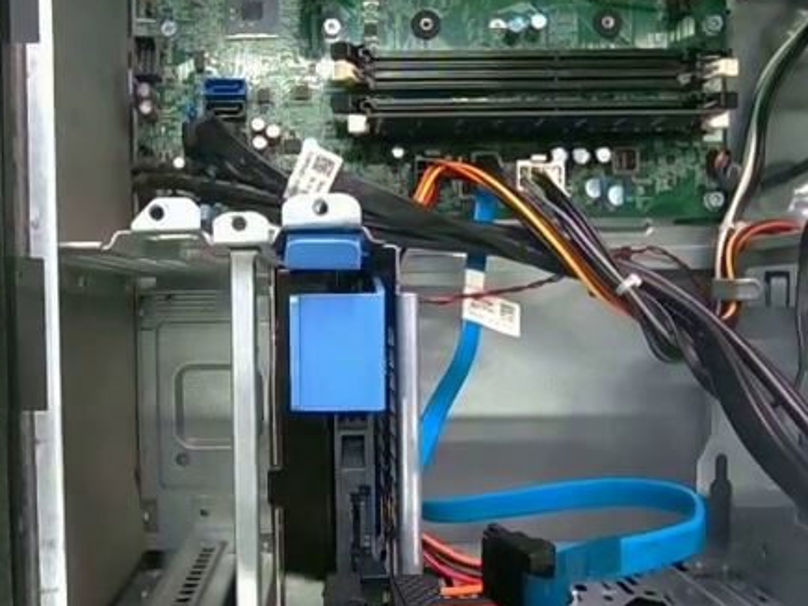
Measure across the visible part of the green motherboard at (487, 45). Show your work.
Physical size ≈ 24.0 cm
Edge pixels: (142, 45), (725, 45)
Apparent size = 725 - 142 = 583 px
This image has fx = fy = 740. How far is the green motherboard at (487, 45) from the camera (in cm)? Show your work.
Depth = focal length * physical size / apparent size = 740 * 24.0 / 583 = 30.5 cm
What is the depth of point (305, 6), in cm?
30.2
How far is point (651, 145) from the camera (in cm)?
30.4
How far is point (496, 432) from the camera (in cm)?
32.5
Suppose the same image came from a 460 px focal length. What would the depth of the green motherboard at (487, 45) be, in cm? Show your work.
Depth = focal length * physical size / apparent size = 460 * 24.0 / 583 = 18.9 cm
